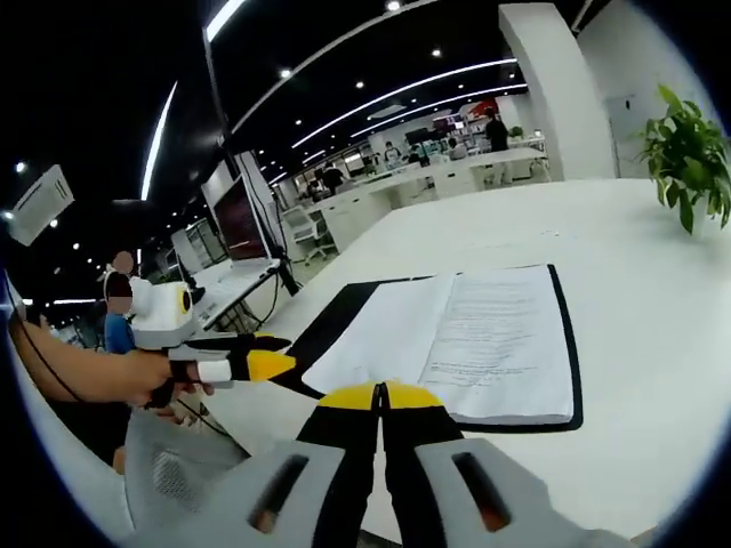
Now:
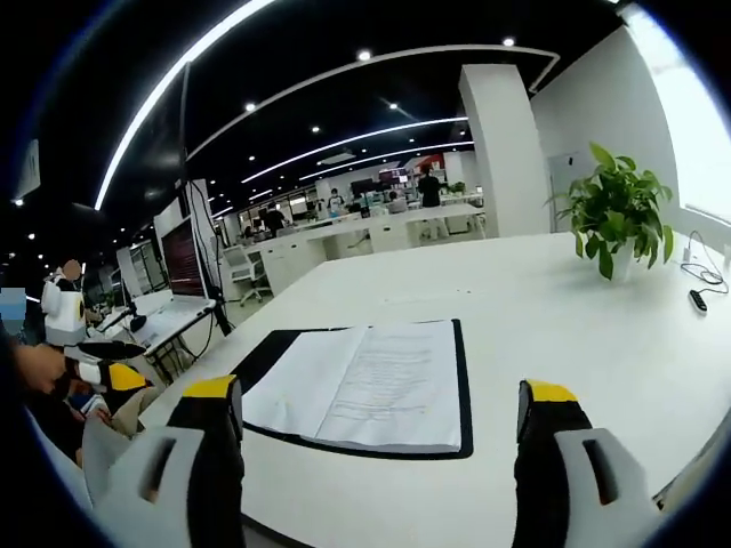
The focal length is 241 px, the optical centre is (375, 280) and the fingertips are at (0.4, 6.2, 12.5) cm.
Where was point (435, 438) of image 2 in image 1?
[549, 407]
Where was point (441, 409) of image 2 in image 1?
[553, 370]
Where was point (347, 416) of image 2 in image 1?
[445, 381]
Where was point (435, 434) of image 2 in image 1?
[549, 401]
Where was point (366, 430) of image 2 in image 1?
[468, 399]
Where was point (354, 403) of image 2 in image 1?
[452, 365]
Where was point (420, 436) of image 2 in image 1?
[534, 404]
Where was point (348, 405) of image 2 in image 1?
[445, 368]
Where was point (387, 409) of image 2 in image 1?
[492, 371]
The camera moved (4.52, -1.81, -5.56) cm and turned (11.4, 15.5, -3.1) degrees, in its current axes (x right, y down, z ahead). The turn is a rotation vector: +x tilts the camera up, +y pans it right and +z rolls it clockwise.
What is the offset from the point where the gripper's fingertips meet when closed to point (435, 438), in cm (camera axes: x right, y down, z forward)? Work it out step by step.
Same point in image 1: (549, 407)
Lens distortion: too large to triangulate
Depth ≈ 23.0 cm
Right of the camera ≈ 7.0 cm
Down from the camera ≈ 18.5 cm
From the fingertips = (right, down, depth) − fingertips = (7.0, 18.5, 23.0) − (0.4, 6.2, 12.5) = (6.6, 12.3, 10.5) cm
Would the fingertips close on that exact spot? no
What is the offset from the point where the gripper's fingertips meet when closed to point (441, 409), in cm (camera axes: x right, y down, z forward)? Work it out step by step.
Same point in image 1: (553, 370)
Lens distortion: too large to triangulate
Depth ≈ 27.3 cm
Right of the camera ≈ 8.6 cm
Down from the camera ≈ 16.8 cm
From the fingertips = (right, down, depth) − fingertips = (8.6, 16.8, 27.3) − (0.4, 6.2, 12.5) = (8.2, 10.6, 14.8) cm
Would the fingertips close on that exact spot? no
